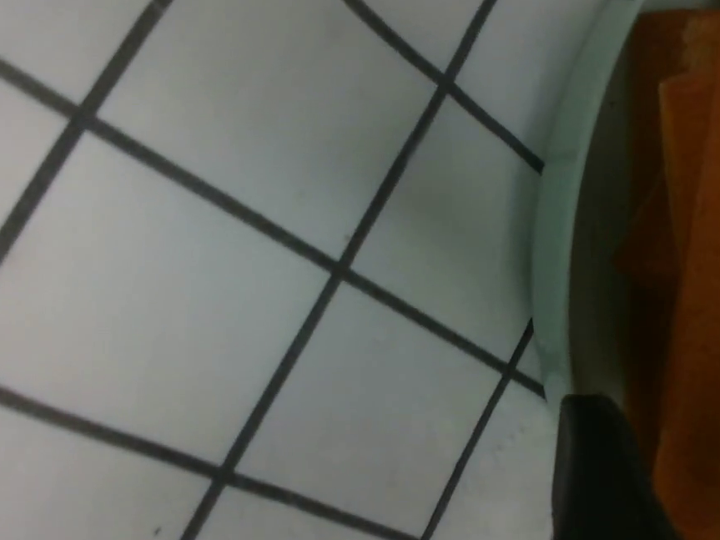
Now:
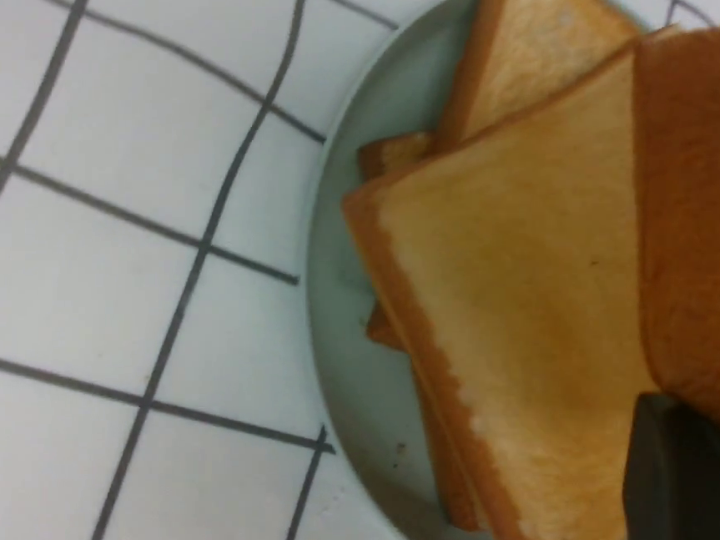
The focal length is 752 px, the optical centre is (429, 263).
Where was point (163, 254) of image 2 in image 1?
[393, 79]
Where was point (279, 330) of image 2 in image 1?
[501, 216]
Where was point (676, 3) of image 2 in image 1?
out of view
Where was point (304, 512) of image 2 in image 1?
[476, 446]
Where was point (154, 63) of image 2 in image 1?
out of view
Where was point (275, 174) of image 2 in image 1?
[547, 11]
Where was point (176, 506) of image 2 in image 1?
[344, 407]
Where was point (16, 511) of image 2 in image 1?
[164, 373]
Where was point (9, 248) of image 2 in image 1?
[225, 17]
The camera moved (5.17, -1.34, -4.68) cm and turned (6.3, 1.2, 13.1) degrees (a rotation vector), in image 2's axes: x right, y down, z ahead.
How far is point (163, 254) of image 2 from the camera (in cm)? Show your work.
In image 1: (393, 79)
Lens distortion: small
Without the rotation = (393, 79) rotated by (-6.3, -1.2, -13.1) degrees = (347, 178)
Shift in x = 347 - 163 = 184 px
Pixels from centre = 347 - 429 = -82 px
Depth = (focal length * move right - pixels from centre * move ahead) / shift = (752 * 5.17 - (-82) * (-4.68)) / 184 = (3887.84 - 383.76) / 184 = 3504.08 / 184 = 19.0 cm
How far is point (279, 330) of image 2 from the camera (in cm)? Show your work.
In image 1: (501, 216)
Lens distortion: small
Without the rotation = (501, 216) rotated by (-6.3, -1.2, -13.1) degrees = (482, 285)
Shift in x = 482 - 279 = 203 px
Pixels from centre = 482 - 429 = 53 px
Depth = (focal length * move right - pixels from centre * move ahead) / shift = (752 * 5.17 - 53 * (-4.68)) / 203 = (3887.84 - (-248.04)) / 203 = 4135.88 / 203 = 20.4 cm
